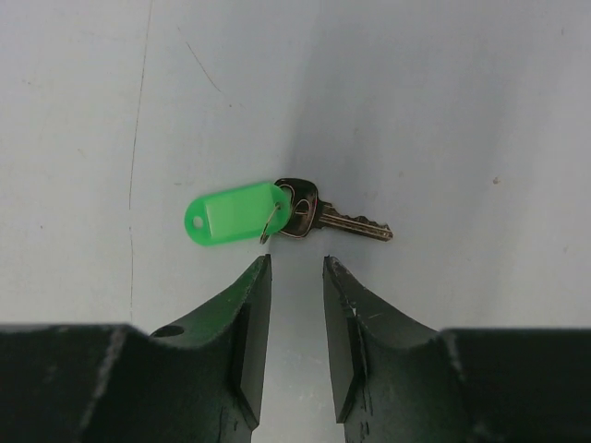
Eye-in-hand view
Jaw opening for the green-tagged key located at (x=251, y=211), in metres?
Approximately 0.022 metres.

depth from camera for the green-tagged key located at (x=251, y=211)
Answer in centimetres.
It's 15.6 centimetres away.

